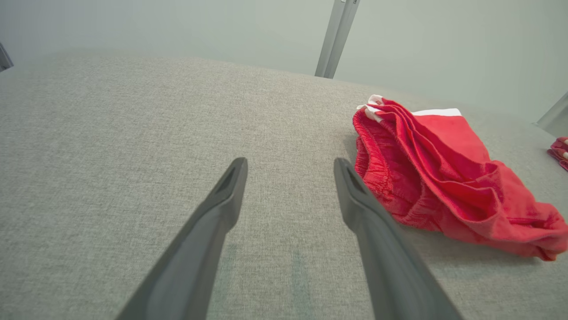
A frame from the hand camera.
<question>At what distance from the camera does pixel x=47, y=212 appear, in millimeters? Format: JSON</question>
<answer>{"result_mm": 130}</answer>
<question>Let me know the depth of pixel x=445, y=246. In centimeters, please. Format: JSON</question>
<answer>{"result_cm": 17.0}</answer>
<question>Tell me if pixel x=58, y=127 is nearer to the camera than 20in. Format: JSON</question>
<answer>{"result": true}</answer>
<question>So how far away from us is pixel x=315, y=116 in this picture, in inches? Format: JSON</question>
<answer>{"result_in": 10.4}</answer>
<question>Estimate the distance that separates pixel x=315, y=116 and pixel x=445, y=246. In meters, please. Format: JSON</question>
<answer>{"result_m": 0.177}</answer>
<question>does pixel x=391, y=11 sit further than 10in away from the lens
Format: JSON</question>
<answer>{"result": true}</answer>
